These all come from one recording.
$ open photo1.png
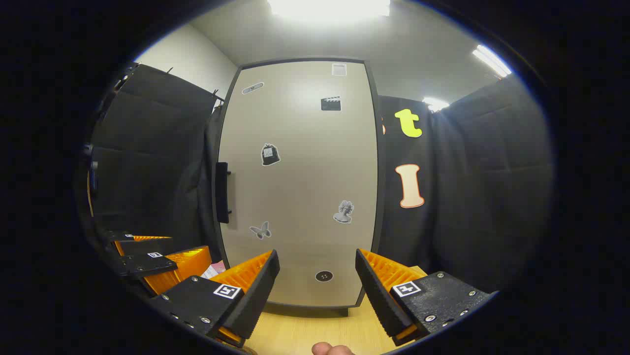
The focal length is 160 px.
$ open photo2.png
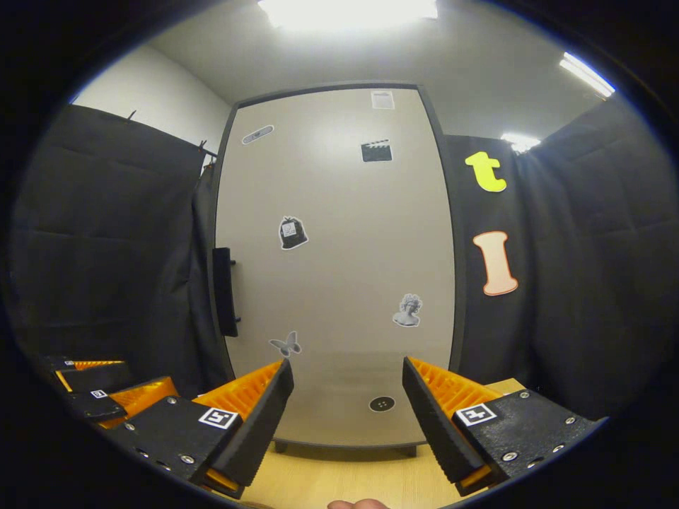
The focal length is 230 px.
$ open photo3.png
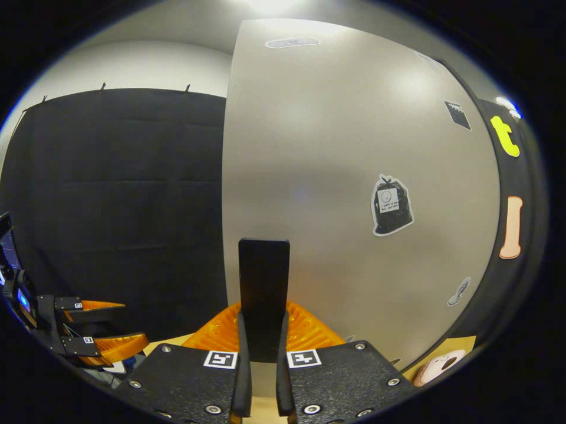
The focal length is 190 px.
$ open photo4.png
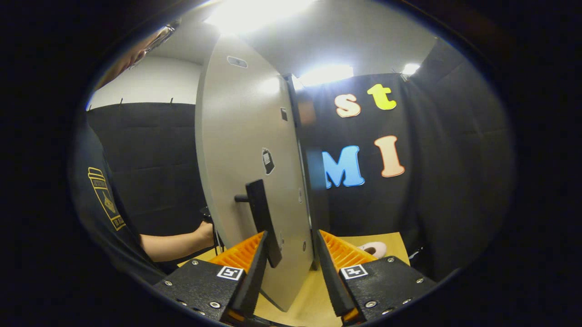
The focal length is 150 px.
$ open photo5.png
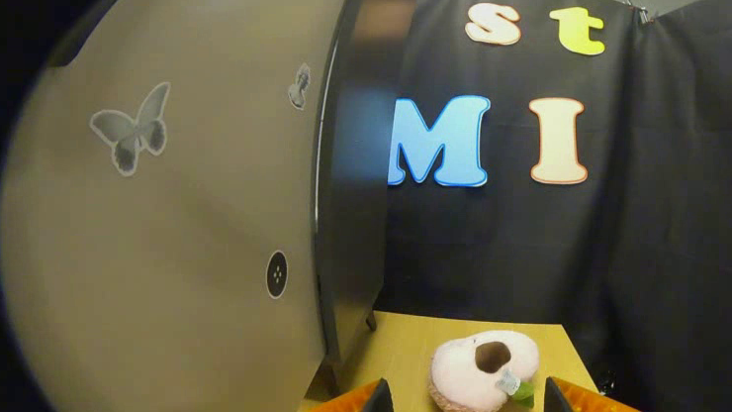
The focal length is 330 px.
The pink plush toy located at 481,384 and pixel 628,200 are 71.9 cm apart.
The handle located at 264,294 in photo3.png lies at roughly 10.7 cm from the camera.
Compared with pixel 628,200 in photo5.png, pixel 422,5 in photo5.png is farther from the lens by 26.8 cm.
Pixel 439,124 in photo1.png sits 73.1 cm from the camera.
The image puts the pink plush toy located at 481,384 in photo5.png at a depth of 34.8 cm.
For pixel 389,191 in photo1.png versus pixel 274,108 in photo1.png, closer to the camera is pixel 274,108 in photo1.png.
